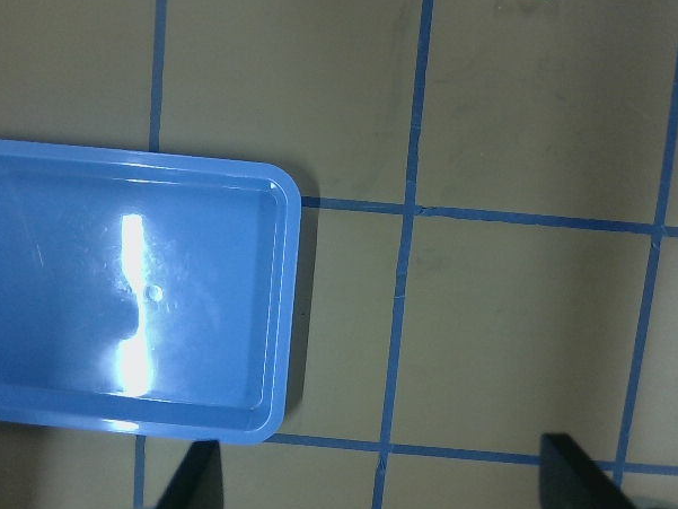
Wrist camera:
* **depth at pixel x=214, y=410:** 20 in.
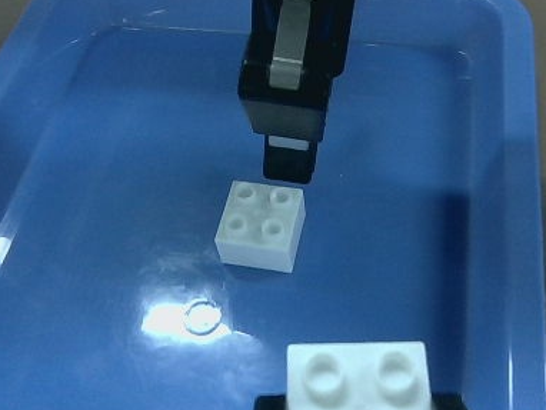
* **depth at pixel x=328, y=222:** 12 in.
